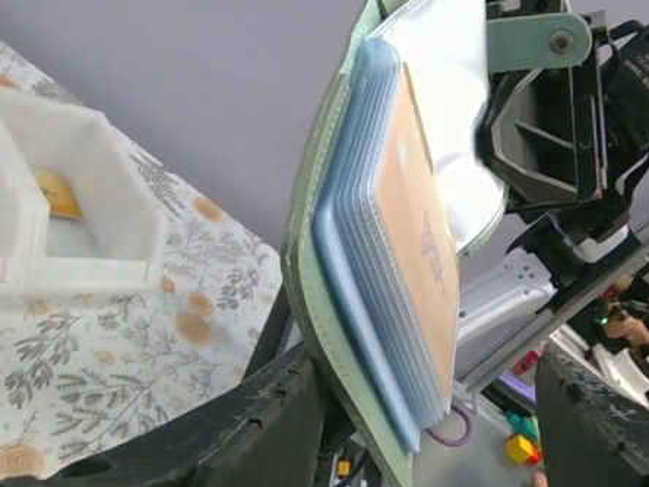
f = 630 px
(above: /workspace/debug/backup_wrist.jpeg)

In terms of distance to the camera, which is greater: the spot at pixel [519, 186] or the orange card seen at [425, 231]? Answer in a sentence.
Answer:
The spot at pixel [519, 186] is further.
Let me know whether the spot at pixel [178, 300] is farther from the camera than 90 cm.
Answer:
no
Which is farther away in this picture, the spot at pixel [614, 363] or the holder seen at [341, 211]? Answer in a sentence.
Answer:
The spot at pixel [614, 363] is the more distant one.
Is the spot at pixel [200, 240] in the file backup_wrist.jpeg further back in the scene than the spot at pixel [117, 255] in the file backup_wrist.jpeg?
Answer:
yes
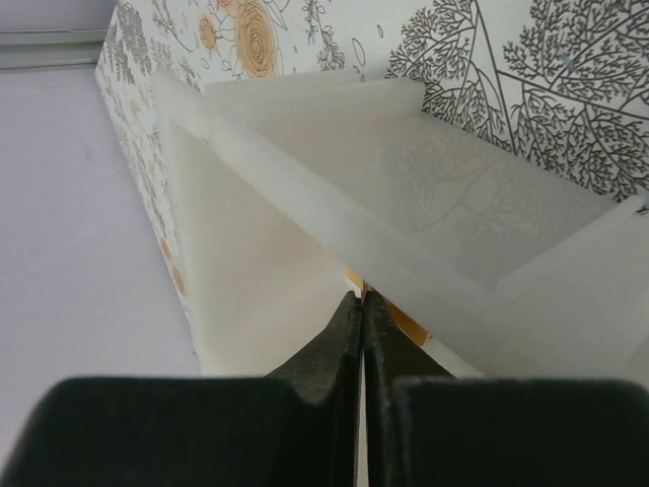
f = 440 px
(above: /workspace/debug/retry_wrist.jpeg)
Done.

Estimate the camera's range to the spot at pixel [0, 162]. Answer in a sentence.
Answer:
That's 47.6 cm.
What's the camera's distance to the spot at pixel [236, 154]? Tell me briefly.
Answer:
About 10.3 cm from the camera.
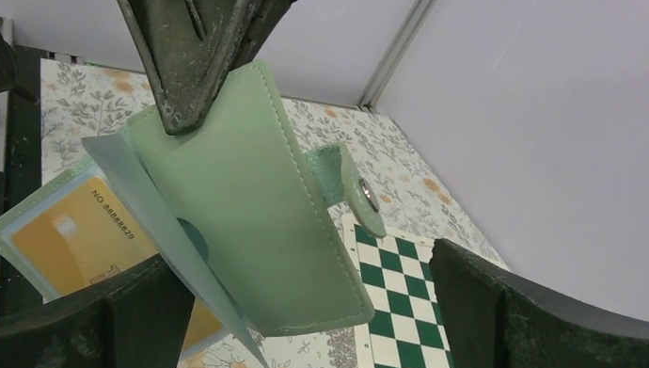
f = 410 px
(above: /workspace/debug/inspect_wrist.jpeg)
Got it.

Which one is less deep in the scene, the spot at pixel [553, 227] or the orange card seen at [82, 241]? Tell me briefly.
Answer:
the orange card seen at [82, 241]
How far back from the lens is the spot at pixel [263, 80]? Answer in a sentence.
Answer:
It's 14.4 cm away.
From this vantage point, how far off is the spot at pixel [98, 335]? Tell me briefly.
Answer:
Looks like 8.0 cm.
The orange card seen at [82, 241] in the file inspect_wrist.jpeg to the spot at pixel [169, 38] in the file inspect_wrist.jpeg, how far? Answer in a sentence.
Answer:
They're about 8.8 cm apart.
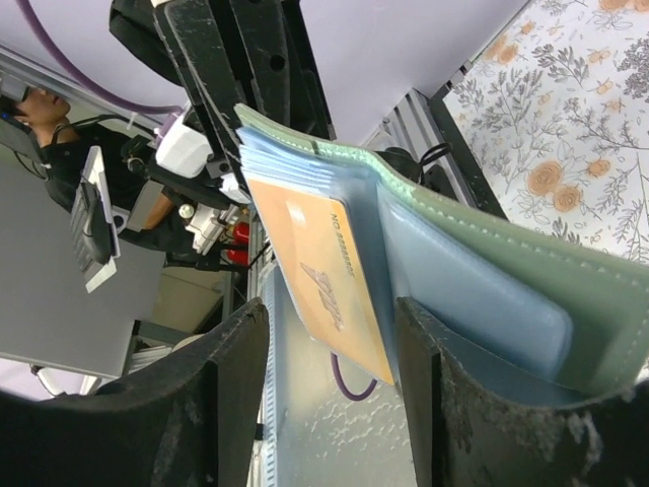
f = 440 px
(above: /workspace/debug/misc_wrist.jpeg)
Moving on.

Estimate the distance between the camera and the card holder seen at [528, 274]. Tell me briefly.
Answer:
Around 9.7 cm.
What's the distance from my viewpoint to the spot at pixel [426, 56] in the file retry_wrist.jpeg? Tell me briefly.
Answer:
Maybe 14.5 cm.
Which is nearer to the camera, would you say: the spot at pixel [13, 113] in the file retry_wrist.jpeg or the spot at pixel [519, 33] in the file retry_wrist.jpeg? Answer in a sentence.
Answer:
The nearer one is the spot at pixel [519, 33] in the file retry_wrist.jpeg.
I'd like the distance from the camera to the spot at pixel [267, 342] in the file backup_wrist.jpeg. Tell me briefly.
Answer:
Maybe 69.3 cm.
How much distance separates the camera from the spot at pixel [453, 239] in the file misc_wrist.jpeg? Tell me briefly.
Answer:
Depth: 11.0 cm.
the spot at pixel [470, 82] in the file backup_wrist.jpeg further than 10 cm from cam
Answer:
yes
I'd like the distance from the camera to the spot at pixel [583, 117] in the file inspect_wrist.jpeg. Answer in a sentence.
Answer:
The camera is 64.5 cm from the spot at pixel [583, 117] in the file inspect_wrist.jpeg.
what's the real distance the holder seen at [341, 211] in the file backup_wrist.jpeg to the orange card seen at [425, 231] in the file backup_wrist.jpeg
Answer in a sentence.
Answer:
The distance is about 4.6 cm.
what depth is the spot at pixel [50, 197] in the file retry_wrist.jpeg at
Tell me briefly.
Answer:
Depth: 49.7 cm.
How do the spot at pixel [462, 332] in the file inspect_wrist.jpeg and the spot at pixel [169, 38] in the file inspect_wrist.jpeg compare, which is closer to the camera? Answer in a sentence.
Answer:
The spot at pixel [462, 332] in the file inspect_wrist.jpeg sits closer.
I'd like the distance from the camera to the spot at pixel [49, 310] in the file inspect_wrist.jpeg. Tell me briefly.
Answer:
Approximately 8.3 cm.
